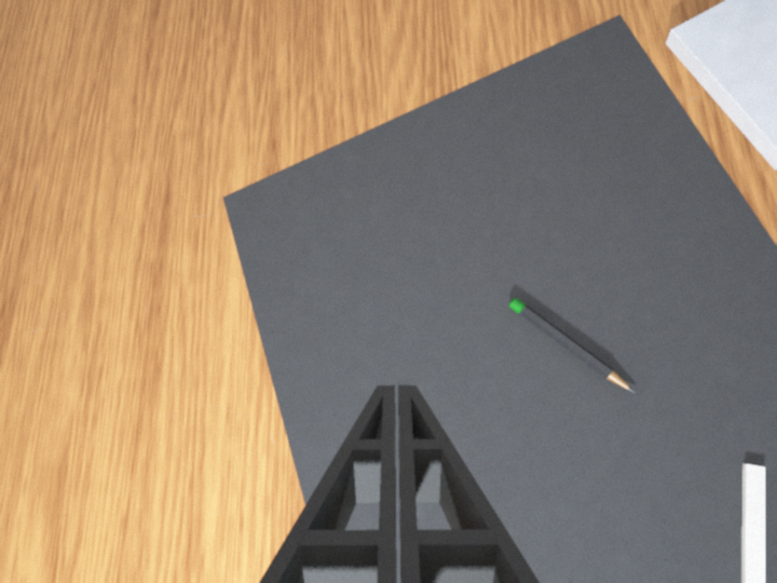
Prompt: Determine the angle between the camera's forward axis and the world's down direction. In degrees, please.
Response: 21 degrees

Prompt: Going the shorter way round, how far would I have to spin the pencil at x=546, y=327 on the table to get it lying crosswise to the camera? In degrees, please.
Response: 42 degrees

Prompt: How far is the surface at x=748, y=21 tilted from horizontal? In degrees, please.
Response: 0 degrees

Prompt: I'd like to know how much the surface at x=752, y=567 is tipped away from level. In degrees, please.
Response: 0 degrees

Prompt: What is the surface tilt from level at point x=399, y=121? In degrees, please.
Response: 1 degree

